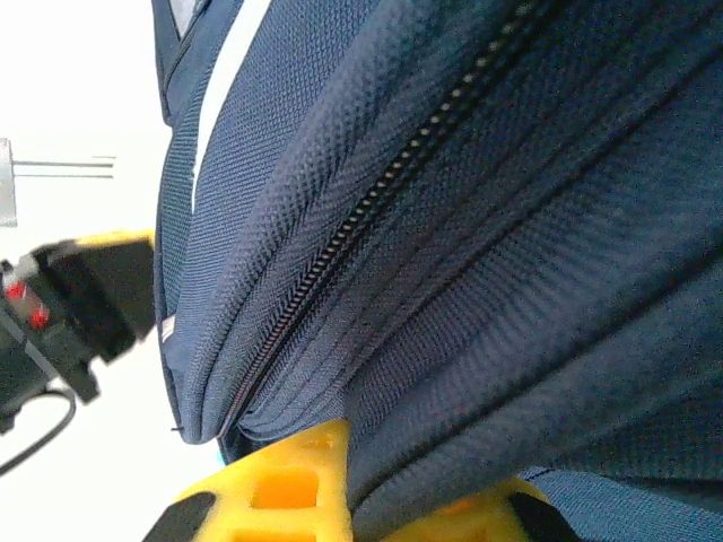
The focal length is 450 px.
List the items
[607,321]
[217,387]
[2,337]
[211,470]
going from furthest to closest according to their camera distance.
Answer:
[211,470]
[2,337]
[217,387]
[607,321]

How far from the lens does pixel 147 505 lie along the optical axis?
2.264ft

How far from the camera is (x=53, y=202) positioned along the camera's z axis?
714 millimetres

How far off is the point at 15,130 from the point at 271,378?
0.73 m

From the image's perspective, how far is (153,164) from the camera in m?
0.56

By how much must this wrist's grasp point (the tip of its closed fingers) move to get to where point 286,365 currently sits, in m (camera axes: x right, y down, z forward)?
(-0.017, -0.016, 0.002)

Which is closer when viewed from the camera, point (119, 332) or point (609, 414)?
point (609, 414)

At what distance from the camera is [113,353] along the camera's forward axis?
23.7cm

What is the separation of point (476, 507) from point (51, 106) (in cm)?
72.0

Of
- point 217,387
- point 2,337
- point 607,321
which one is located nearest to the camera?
point 607,321

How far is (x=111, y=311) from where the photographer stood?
231 millimetres

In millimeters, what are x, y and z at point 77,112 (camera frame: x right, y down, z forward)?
(-393, -224, 610)

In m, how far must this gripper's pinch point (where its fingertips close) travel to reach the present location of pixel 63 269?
0.19

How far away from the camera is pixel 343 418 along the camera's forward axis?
0.09m

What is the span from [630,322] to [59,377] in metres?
0.25

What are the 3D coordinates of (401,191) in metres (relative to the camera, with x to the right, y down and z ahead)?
(0.006, -0.012, 0.064)

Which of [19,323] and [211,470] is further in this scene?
[211,470]

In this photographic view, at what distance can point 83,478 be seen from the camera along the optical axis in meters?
0.65

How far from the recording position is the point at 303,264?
2.98 inches

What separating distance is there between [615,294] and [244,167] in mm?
66

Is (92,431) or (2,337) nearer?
(2,337)

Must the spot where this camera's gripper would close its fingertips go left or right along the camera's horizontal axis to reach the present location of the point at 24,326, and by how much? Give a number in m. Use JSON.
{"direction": "left", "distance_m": 0.157}

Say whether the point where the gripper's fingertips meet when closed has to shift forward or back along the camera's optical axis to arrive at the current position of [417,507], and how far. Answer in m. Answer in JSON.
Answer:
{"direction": "back", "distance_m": 0.038}

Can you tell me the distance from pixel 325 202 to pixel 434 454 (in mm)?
38

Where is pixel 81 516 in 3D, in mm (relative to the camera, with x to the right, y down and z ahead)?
(-405, 351, 639)

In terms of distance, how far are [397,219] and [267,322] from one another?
3.4cm

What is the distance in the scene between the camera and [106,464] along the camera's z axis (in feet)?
2.20
